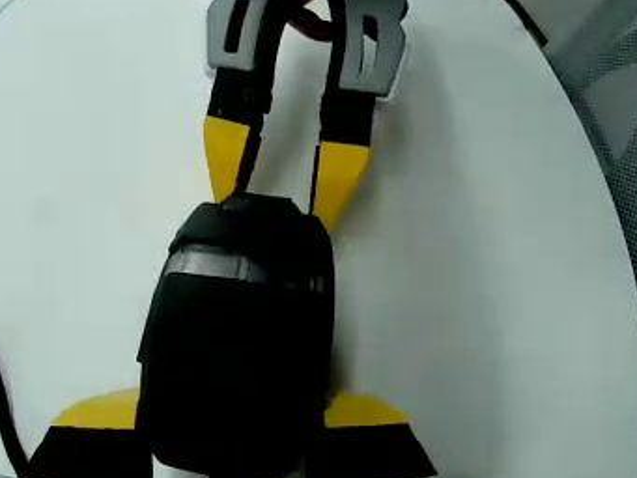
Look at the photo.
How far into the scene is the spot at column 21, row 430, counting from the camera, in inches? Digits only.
4.9

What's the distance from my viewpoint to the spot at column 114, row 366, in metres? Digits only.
0.148

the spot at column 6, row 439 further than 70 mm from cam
yes

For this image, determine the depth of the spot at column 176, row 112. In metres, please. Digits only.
0.219

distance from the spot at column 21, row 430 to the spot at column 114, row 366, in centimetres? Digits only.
5.7

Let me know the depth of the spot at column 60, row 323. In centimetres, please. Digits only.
15.1

